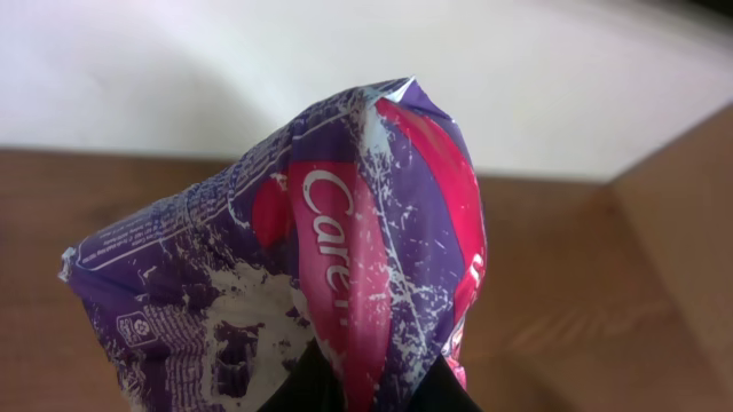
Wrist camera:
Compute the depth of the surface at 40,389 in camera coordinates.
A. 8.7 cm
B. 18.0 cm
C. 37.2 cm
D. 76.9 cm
C
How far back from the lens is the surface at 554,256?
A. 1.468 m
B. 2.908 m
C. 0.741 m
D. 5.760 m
C
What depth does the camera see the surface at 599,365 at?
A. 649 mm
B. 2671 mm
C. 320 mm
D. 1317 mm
A
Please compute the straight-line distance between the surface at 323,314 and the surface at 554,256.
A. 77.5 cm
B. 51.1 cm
A
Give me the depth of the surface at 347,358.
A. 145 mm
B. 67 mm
B
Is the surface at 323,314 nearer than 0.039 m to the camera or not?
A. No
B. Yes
A
